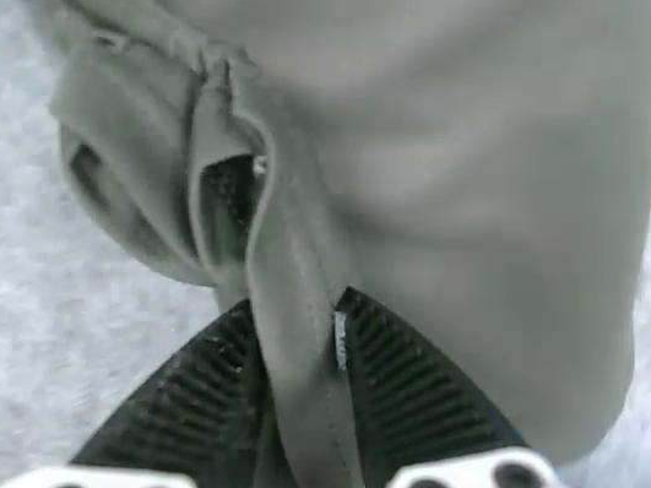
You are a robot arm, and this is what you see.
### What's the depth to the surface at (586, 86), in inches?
roughly 5.1 inches

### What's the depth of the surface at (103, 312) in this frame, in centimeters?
roughly 17.1 centimeters

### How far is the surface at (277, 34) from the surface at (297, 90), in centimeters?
roughly 1.3 centimeters

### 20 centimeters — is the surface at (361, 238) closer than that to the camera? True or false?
true

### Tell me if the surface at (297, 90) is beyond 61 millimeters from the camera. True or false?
true

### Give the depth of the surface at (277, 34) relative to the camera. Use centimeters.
roughly 12.4 centimeters

